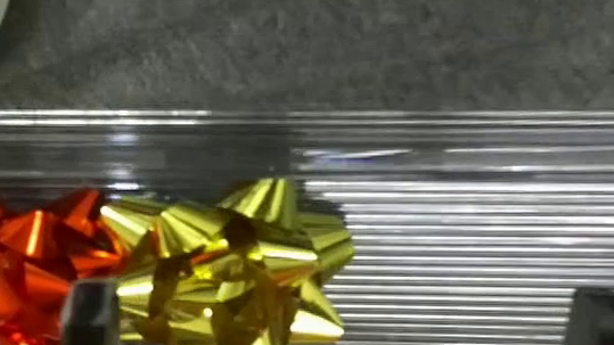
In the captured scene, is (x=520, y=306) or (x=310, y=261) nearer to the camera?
(x=310, y=261)

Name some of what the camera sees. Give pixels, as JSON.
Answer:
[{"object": "clear divided tray", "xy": [444, 257]}]

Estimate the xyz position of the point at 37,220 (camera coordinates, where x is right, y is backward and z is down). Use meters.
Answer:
(-0.069, -0.207, 0.012)

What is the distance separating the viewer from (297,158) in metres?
0.225

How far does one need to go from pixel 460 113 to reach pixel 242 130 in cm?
5.6

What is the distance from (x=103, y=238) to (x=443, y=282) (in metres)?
0.097

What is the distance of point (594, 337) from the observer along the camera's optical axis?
157mm

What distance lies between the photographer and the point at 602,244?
241 millimetres

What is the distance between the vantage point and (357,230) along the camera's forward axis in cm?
23.5

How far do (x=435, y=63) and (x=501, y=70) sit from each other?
17 mm

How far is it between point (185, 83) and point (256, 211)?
38mm

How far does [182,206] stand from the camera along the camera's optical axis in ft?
0.696

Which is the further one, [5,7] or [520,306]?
[520,306]

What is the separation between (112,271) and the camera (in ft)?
0.708

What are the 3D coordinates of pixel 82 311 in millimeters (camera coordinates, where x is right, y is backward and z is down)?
(-38, -136, 23)

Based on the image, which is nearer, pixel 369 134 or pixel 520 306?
pixel 369 134

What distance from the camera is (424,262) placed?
24.0 centimetres

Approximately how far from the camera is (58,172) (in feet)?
0.724
